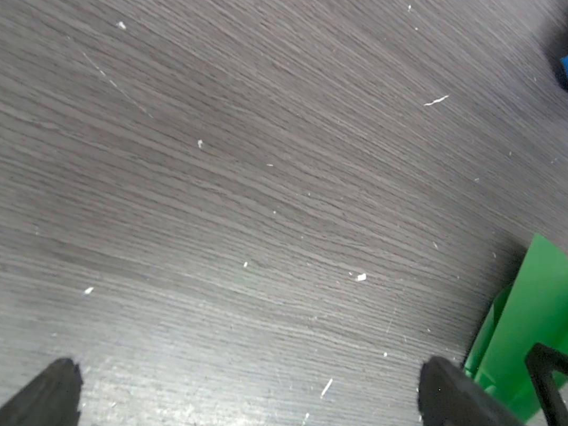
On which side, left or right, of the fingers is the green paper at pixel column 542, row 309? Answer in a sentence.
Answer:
To bring the tool in line with the green paper, nudge it right.
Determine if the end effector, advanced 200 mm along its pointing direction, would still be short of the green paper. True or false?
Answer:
False
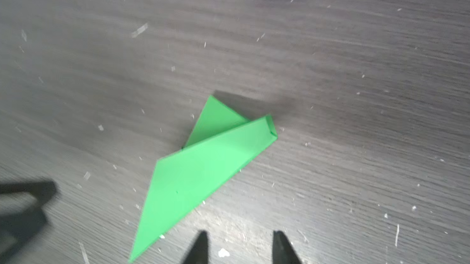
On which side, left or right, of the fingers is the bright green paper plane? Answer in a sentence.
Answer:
To bring the tool in line with the bright green paper plane, nudge it left.
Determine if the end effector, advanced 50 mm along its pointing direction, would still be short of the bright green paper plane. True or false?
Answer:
True
